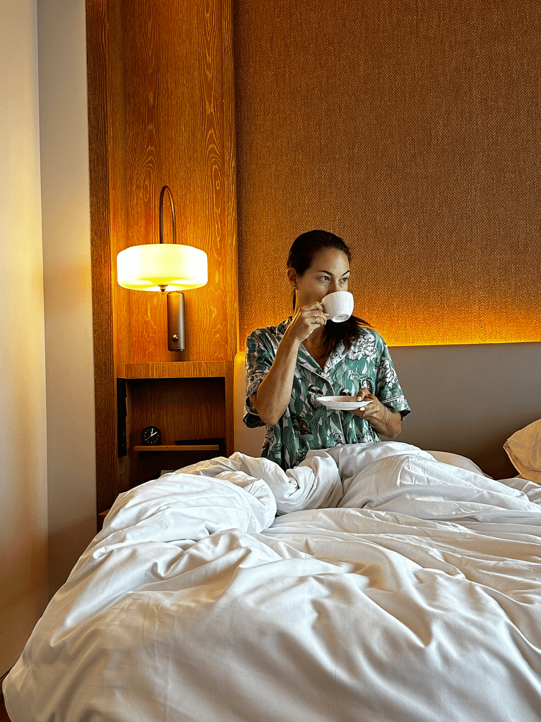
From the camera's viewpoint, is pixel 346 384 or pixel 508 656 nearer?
pixel 508 656

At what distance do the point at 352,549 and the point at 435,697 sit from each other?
43 centimetres

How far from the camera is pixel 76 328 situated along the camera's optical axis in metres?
2.96

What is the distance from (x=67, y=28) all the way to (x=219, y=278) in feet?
3.76

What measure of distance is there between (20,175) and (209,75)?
0.97m

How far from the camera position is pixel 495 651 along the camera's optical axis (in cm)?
93

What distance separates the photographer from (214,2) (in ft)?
10.7

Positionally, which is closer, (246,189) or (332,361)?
(332,361)

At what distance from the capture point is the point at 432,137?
3.18m

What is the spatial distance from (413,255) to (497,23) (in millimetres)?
1018

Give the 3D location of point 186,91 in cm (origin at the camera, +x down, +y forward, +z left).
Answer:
(-115, 327, 36)

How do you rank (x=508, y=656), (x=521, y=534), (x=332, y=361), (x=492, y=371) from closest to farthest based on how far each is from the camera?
1. (x=508, y=656)
2. (x=521, y=534)
3. (x=332, y=361)
4. (x=492, y=371)

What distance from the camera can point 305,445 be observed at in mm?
2342

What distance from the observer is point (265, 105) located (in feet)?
10.7

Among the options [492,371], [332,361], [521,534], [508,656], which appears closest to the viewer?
[508,656]

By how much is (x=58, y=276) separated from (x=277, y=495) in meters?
1.61

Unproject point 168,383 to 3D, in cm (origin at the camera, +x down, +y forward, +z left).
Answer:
(9, 326, 43)

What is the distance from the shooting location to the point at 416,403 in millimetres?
2925

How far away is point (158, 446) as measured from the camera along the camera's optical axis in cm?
312

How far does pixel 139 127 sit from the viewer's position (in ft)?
10.9

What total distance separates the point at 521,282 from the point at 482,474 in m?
1.49

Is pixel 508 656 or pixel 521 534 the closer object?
pixel 508 656

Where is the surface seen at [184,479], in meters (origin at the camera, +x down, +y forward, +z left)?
(0.23, 1.53, 0.17)
